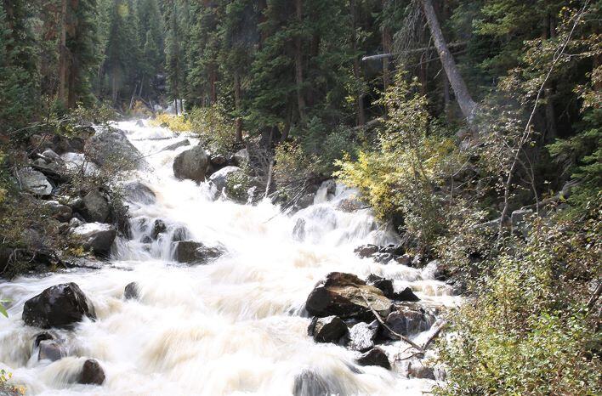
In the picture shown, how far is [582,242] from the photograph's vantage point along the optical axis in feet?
20.2

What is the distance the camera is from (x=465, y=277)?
7.93 metres

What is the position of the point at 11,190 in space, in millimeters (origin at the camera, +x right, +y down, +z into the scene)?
(-7089, -177, 11039)

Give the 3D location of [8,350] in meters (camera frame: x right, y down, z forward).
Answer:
(-4.89, 2.55, 7.53)

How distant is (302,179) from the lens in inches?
717

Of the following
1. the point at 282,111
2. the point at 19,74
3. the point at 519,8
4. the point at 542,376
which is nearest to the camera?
the point at 542,376

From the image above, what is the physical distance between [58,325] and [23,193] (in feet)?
16.9

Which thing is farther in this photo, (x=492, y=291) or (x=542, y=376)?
(x=492, y=291)

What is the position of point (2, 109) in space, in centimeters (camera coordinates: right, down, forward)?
(-825, -245, 1245)

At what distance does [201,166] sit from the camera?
21922mm

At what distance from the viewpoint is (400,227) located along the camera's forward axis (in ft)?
40.7

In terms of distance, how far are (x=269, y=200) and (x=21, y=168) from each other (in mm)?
8881

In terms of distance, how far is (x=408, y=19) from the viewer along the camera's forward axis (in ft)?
53.6

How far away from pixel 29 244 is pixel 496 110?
40.4ft

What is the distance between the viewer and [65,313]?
8.31 metres

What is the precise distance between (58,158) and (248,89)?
9330mm

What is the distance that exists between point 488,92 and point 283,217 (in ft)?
27.0

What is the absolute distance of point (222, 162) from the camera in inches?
887

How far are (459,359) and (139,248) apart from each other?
1116 centimetres

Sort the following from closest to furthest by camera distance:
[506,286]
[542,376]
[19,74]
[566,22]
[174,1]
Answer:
[542,376] → [506,286] → [566,22] → [19,74] → [174,1]

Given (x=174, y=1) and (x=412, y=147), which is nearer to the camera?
(x=412, y=147)

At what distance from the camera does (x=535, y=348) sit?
4312mm

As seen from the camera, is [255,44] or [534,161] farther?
[255,44]
